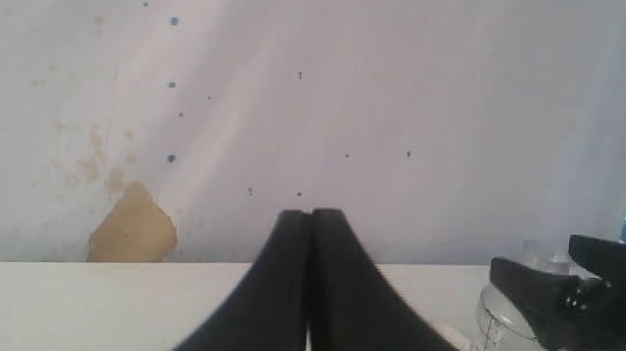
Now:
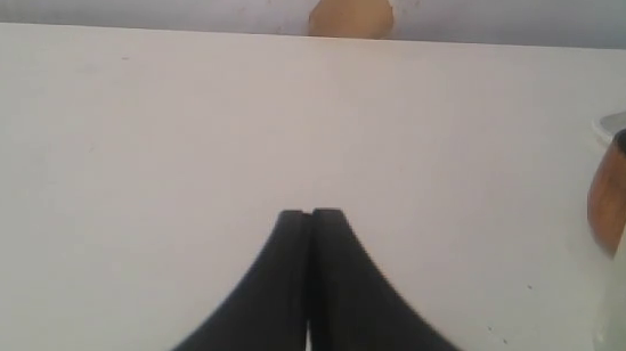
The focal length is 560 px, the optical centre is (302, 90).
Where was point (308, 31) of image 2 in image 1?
[87, 252]
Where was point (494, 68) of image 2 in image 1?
hidden
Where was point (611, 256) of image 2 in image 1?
out of view
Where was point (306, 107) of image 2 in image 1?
out of view
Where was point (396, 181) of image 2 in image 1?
out of view
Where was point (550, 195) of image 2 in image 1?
out of view
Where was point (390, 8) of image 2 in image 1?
[174, 229]
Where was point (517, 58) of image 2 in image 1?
hidden
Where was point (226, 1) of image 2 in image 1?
out of view
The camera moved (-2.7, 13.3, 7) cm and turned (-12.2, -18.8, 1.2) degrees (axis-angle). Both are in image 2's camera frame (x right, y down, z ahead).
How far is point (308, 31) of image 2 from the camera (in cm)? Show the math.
Match in image 1: (87, 252)
Lens distortion: small
Corrected for the turn = (87, 252) rotated by (12.2, 18.8, -1.2) degrees = (287, 124)
Disparity in y = 124 − 31 = 93 px
Pixels from centre = 124 − 90 = 34 px
Depth = (focal length × move down − pixels from centre × move ahead) / disparity = (560 × 13.3 − 34 × 7) / 93 = (7448 − 238) / 93 = 7210 / 93 = 77.5 cm
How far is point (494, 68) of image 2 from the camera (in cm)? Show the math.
Match in image 1: hidden, so can't triangulate
Depth by eye ≈ 66.8 cm
